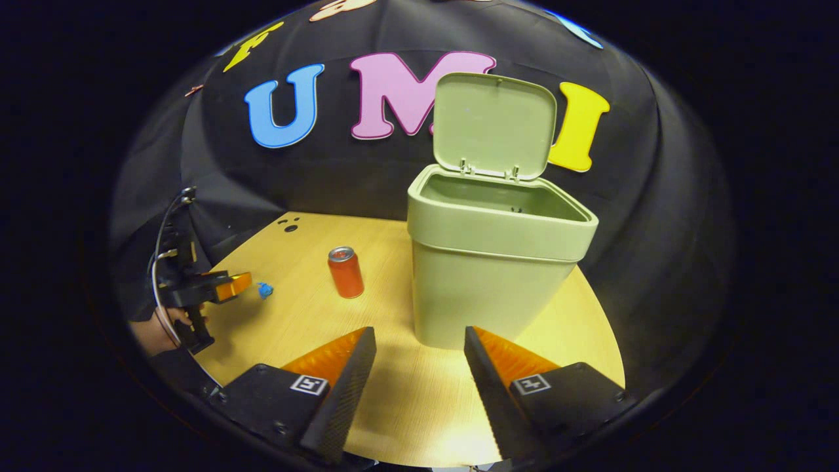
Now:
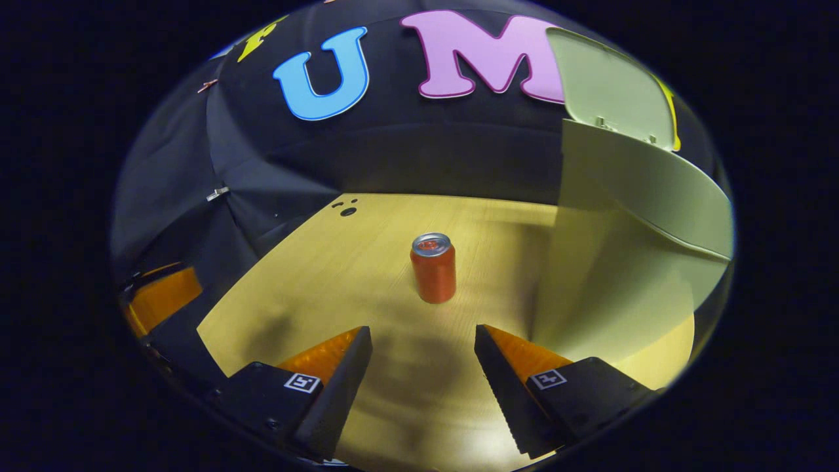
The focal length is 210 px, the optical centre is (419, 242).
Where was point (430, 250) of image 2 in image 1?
[340, 258]
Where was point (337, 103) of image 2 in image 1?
[289, 136]
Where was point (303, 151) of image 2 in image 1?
[258, 172]
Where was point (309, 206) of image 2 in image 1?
[258, 221]
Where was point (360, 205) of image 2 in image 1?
[300, 223]
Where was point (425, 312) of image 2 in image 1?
[340, 305]
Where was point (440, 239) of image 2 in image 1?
[348, 250]
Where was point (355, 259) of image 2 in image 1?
[293, 267]
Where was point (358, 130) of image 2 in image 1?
[303, 160]
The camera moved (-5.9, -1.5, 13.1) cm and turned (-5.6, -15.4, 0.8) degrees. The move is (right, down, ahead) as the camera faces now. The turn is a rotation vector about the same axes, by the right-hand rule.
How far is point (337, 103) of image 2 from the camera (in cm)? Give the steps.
Same point in image 1: (289, 136)
Lens distortion: too large to triangulate
Depth by eye ~ 38.1 cm
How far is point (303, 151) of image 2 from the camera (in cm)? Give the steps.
Same point in image 1: (258, 172)
Lens distortion: too large to triangulate
Depth by eye ~ 55.2 cm
